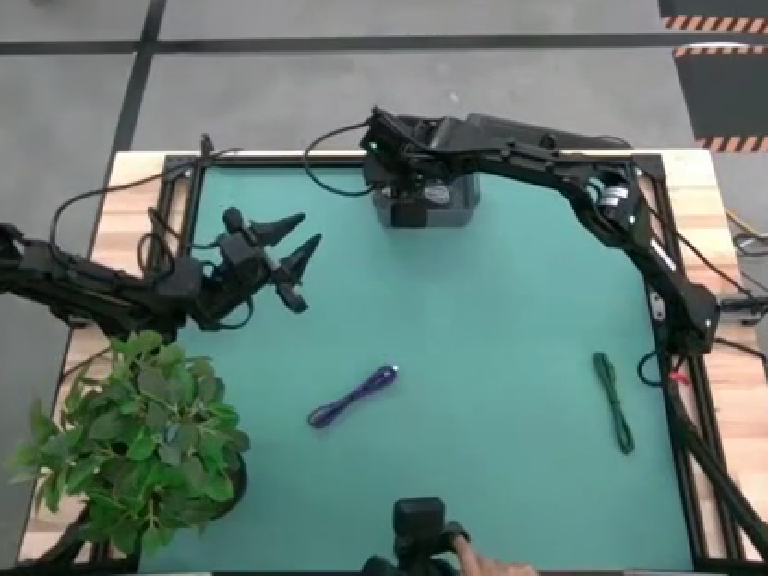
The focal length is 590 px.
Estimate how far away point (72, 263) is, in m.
0.758
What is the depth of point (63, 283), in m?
0.748
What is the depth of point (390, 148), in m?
0.874
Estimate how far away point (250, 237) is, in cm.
88.1
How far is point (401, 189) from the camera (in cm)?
99.6
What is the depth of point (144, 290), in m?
0.828
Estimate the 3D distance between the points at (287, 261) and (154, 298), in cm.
19.5
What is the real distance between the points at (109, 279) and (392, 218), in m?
0.435
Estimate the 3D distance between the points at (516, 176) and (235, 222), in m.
0.409
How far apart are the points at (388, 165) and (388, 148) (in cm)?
7.8
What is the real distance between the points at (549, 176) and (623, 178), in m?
0.109
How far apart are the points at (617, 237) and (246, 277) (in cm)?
50.5
